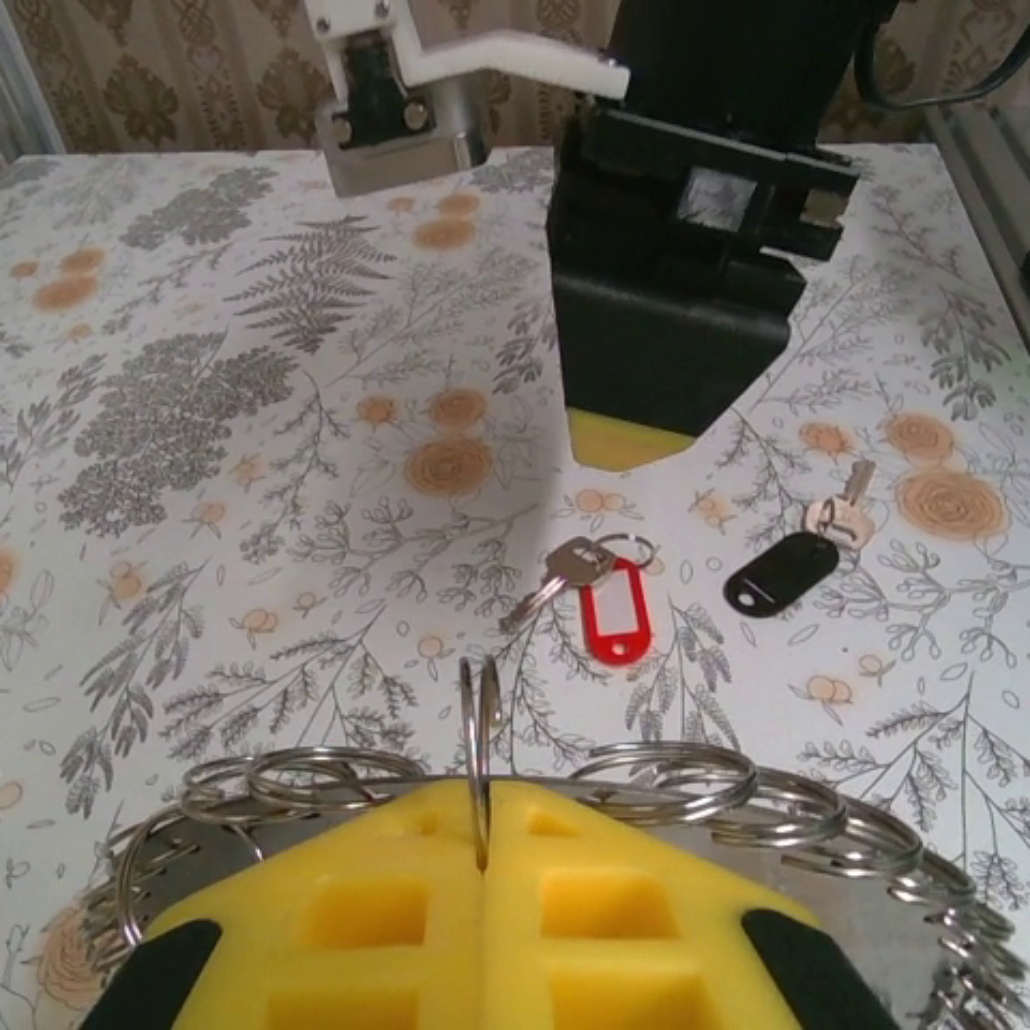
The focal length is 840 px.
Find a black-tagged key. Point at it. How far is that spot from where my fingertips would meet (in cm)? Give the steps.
Where the fingertips would meet: at (480, 822), depth ≈ 9.4 cm
Black-tagged key: at (797, 563), depth ≈ 31.0 cm
Forward = object depth - fingertip depth = 31.0 - 9.4 = 21.6 cm
Right of the fingertips ≈ 12.2 cm
Down from the fingertips ≈ -1.7 cm
Distance = √(forward² + right² + down²) = √(21.6² + 12.2² + (-1.7)²) = 24.9 cm
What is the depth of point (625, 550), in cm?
32.5
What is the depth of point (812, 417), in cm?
36.9
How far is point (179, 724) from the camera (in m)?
0.289
